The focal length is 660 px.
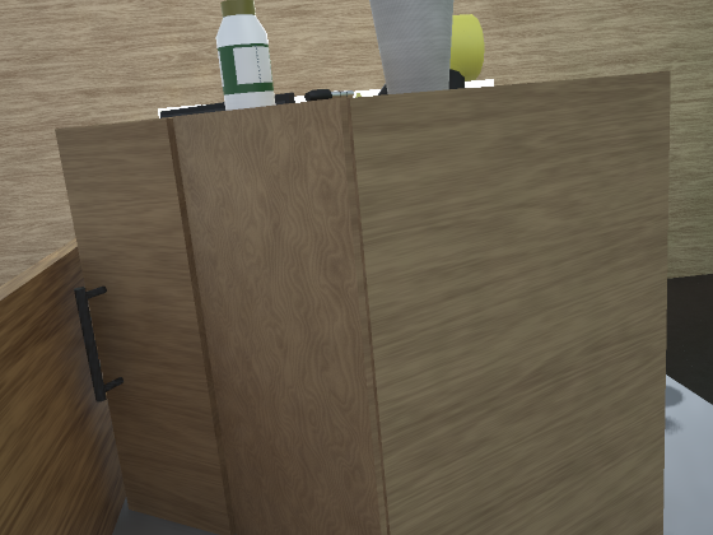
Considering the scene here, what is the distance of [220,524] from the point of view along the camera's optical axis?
723 mm

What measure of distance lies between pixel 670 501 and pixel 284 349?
0.48 m

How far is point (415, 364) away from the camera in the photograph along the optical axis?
1.407 ft

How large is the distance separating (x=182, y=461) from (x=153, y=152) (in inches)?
13.27

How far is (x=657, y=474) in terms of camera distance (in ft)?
2.01

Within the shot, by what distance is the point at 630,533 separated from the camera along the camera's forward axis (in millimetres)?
603

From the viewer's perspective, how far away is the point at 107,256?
69.9cm

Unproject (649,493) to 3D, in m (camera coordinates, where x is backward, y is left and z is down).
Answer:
(-0.611, -0.275, 0.212)

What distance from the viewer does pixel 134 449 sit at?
0.76m

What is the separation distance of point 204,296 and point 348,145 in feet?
1.06

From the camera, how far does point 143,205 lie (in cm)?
65.6

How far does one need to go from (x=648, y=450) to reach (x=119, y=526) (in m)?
0.58

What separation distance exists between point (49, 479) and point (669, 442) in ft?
2.32

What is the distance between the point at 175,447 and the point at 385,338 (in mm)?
412

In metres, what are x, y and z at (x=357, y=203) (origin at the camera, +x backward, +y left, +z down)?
(-0.388, 0.000, -0.038)

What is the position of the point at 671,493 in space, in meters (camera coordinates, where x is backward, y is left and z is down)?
(-0.722, -0.349, 0.250)

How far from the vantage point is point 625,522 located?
59.6cm

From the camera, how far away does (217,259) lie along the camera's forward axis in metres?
0.60
